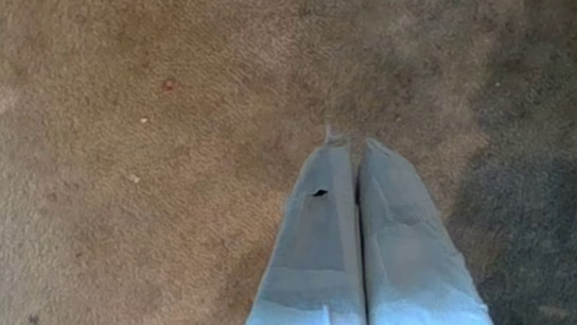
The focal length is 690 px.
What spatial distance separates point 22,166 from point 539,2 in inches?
14.59

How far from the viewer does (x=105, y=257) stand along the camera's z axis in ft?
1.633

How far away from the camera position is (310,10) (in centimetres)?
45.9

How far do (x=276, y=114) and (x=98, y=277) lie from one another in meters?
0.179

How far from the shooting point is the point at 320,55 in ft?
1.526

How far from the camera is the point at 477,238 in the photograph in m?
0.487

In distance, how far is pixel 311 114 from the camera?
473 millimetres

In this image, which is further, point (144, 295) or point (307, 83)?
point (144, 295)

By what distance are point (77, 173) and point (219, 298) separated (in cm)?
13.6

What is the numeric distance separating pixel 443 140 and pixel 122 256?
24.4 centimetres

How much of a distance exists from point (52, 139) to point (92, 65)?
61mm

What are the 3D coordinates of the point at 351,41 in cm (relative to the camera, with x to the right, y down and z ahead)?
(4.2, -8.0, 46.2)

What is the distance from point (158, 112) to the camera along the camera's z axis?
0.476m

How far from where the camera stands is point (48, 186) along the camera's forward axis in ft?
1.603

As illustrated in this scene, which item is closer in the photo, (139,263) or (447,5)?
(447,5)

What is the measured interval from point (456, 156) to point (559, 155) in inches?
2.78

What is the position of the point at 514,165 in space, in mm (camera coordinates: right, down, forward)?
(157, 3, 475)

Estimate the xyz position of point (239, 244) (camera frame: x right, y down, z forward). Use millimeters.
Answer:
(-36, 60, 493)

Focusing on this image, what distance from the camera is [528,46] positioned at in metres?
0.459

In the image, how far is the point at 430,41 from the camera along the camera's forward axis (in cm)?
46.1
